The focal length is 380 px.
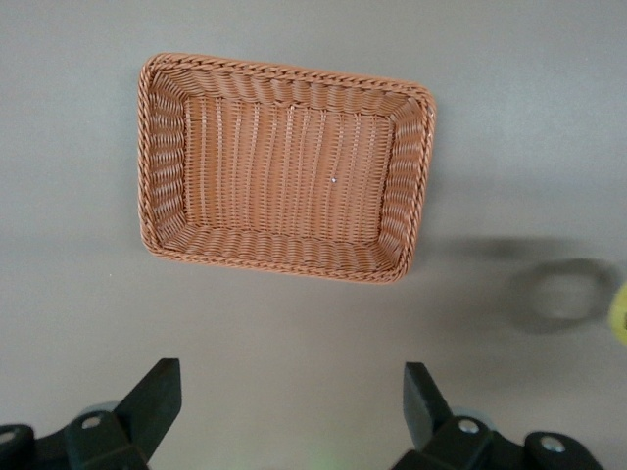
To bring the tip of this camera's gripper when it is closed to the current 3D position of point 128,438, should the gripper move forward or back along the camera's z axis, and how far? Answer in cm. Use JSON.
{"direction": "back", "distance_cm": 5.2}

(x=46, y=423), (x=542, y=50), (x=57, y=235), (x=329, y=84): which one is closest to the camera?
(x=329, y=84)

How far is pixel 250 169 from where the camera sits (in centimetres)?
51.0

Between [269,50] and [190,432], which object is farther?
[190,432]

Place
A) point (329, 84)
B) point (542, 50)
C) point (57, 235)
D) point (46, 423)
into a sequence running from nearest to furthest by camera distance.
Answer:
point (329, 84), point (542, 50), point (57, 235), point (46, 423)

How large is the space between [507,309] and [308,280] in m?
0.303

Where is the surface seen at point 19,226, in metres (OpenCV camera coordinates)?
(-0.422, -0.018, 0.534)

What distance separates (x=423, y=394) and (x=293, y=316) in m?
0.456

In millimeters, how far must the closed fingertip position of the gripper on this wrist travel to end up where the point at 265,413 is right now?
503

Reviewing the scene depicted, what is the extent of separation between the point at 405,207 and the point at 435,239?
0.295 feet

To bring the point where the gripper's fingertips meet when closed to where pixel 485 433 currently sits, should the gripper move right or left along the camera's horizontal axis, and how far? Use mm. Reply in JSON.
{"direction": "right", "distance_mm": 56}

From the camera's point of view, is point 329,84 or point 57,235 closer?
point 329,84

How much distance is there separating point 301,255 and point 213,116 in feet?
0.706

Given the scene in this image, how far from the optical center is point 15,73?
1.587 ft

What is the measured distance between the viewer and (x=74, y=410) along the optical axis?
61.1 cm

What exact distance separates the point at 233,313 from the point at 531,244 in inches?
17.52

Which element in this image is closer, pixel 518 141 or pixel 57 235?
pixel 518 141

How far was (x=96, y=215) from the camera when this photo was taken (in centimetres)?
53.0

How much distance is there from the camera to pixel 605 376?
23.36 inches

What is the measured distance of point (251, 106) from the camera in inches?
19.26

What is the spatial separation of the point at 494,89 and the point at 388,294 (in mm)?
310

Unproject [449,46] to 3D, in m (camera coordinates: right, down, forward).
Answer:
(0.167, -0.243, 0.475)

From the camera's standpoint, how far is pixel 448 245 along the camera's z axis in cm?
54.0

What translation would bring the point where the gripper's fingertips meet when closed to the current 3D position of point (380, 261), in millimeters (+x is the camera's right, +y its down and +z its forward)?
(96, -32, 344)

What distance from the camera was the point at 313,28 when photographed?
470 millimetres

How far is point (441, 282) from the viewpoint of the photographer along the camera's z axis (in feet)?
1.820

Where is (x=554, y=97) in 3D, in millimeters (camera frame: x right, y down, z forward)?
(311, -185, 490)
